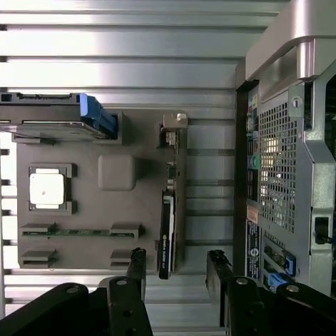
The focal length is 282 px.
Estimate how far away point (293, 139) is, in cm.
23.1
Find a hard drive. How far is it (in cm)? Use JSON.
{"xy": [37, 114], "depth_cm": 20.8}
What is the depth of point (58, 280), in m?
0.373
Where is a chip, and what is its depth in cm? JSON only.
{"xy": [48, 188], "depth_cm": 34.4}
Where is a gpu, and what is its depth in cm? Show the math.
Pixel: (167, 229)
Edges: (163, 279), (170, 191)
Size in pixels = √((170 - 163)² + (279 - 191)²) = 88 px
Real size ≈ 9.3 cm
Depth = focal length × real size / size in pixels = 282 × 9.3 / 88 = 29.8 cm
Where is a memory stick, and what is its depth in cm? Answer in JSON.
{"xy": [79, 231], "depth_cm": 35.0}
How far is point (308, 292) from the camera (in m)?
0.100
